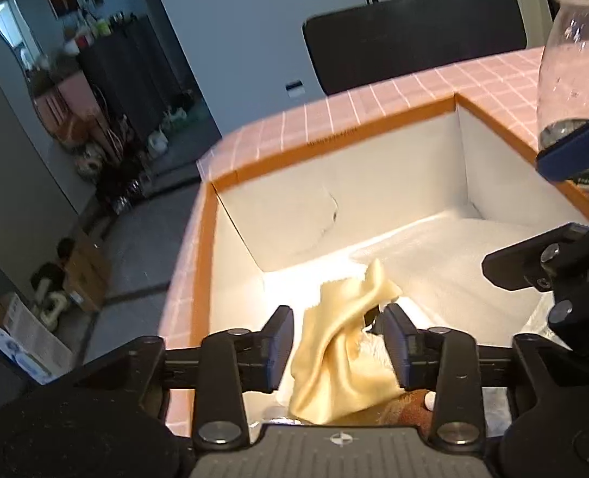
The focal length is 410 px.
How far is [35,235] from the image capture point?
193.5cm

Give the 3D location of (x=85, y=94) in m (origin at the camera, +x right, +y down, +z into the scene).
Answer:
(-1.416, -0.921, 2.324)

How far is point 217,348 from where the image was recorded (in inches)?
3.79

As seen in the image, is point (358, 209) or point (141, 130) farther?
point (141, 130)

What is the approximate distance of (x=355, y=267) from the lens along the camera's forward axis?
1.169ft

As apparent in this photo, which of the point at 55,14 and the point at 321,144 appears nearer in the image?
the point at 321,144

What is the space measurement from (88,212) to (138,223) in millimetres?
505

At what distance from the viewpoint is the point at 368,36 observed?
635 millimetres

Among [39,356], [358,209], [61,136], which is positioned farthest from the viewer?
[61,136]

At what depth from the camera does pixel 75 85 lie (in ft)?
7.46

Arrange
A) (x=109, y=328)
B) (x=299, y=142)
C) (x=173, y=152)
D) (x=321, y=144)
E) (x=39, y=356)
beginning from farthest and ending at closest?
(x=173, y=152) > (x=109, y=328) > (x=39, y=356) > (x=299, y=142) > (x=321, y=144)

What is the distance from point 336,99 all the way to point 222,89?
138.7cm

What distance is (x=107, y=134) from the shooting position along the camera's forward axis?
2.44 m

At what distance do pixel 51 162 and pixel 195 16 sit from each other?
1314 mm

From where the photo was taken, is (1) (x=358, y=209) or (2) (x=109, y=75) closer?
(1) (x=358, y=209)

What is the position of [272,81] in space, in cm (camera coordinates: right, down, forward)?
(-11.7, -74.5, 184.1)

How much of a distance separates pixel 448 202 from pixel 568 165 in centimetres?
21.1

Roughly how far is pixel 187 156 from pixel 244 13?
3.778 ft

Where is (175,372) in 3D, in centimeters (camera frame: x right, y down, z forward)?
(-3.1, 3.4, 9.6)

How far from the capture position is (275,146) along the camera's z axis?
0.59 m

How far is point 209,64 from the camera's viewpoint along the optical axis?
178.5 cm

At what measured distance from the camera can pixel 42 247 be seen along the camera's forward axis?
1.96 meters

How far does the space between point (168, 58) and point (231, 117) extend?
1.75 meters
